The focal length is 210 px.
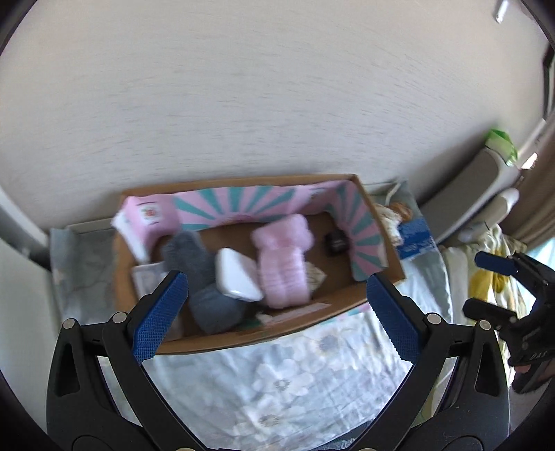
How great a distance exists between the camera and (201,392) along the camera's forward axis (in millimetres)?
226

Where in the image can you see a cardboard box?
(277, 333)

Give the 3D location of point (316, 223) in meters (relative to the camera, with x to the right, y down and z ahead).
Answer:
(0.072, -0.005, 0.373)

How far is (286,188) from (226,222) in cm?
10.2

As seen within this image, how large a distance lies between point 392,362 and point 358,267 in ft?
0.715

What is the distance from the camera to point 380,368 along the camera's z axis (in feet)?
0.973

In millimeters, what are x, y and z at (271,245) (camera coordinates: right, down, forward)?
(-6, 26, 291)

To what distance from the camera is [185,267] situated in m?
0.230

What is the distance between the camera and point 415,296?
38.1 centimetres

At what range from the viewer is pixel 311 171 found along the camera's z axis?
1.032 ft

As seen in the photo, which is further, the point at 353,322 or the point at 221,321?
the point at 353,322

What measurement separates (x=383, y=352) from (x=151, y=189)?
46.0 centimetres

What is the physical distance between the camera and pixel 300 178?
0.281m

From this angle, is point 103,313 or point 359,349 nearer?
point 103,313

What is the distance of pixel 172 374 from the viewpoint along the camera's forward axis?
22.8 centimetres

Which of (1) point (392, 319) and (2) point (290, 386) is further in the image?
(2) point (290, 386)

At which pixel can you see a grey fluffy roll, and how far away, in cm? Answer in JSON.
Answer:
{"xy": [201, 274], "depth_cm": 23.0}

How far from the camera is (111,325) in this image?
0.055m

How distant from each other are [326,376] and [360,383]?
71mm

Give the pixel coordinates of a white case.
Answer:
(235, 278)
